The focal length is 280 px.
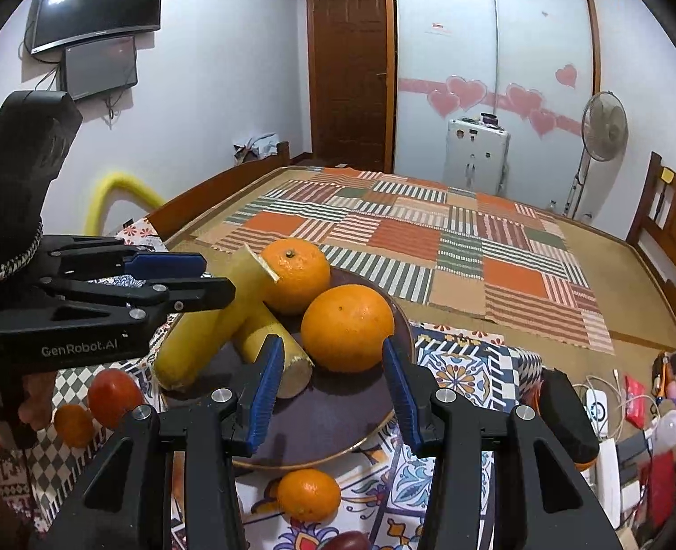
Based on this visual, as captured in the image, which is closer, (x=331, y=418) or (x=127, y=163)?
(x=331, y=418)

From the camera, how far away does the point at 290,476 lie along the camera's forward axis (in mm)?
115

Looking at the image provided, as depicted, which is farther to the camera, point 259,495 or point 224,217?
point 224,217

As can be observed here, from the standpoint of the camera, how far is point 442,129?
5.372 ft

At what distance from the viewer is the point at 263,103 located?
73.88 inches

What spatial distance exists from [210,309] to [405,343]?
0.132 m

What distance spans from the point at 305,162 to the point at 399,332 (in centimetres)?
279.3

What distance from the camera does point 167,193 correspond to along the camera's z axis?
1.305m

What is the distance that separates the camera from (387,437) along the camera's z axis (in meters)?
0.158

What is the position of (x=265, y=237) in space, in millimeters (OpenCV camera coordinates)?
(-202, -104, 744)

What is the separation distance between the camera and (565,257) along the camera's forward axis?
67.1cm

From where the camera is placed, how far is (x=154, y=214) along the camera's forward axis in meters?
0.674

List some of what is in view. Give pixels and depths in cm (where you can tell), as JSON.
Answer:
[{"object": "dark red fruit", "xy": [344, 545]}, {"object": "dark round plate", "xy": [339, 422], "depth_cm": 15.2}, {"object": "tomato", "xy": [113, 398], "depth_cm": 12.5}]

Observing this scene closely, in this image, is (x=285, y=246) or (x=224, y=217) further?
(x=224, y=217)

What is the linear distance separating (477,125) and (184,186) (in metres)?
1.752

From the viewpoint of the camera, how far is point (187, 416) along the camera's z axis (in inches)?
2.65

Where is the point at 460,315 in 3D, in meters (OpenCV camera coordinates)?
(0.240, 0.079, 0.499)

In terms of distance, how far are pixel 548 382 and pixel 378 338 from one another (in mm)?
305
